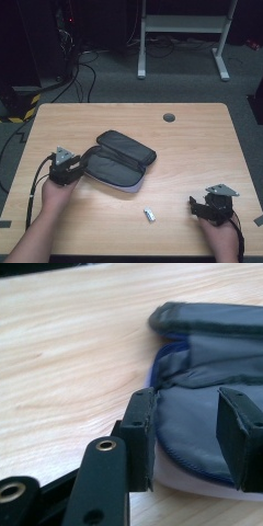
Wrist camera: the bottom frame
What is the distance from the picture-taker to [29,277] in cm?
34.1

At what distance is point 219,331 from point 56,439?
0.158m

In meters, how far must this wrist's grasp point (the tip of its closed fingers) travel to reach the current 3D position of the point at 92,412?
0.095

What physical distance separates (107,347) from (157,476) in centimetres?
13.8

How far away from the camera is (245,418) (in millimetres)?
75

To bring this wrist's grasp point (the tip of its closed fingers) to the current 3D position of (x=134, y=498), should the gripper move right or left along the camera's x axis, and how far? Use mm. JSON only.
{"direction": "left", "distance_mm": 23}

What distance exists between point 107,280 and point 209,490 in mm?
291

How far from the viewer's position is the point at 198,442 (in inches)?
6.19

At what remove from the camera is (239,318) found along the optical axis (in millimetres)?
204

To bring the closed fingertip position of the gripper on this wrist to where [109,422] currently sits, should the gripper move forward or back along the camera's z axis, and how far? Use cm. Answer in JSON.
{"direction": "forward", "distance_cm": 7.1}

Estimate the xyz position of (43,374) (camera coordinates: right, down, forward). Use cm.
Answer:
(-7.6, -1.8, 22.0)

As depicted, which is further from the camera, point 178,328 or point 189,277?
point 189,277

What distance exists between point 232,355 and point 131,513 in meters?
0.145

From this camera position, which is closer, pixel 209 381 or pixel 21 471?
pixel 21 471

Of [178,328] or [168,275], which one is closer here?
[178,328]

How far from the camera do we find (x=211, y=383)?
7.75 inches

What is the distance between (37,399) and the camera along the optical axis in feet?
0.662

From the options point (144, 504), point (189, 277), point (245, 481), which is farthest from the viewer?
point (189, 277)

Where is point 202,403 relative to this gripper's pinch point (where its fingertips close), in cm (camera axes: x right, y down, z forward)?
(3.0, 0.0, 6.9)

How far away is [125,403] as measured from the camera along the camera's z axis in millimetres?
192

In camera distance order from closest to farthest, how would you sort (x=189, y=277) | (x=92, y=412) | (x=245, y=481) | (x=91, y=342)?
1. (x=245, y=481)
2. (x=92, y=412)
3. (x=91, y=342)
4. (x=189, y=277)

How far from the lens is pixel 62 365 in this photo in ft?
0.739

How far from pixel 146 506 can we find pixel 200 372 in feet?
0.380

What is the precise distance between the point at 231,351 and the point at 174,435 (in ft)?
0.302

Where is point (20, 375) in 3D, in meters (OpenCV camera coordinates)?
(-0.095, -0.017, 0.221)

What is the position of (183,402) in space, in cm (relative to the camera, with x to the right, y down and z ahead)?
(4.1, 0.6, 18.2)

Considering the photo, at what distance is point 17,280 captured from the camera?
1.103 feet
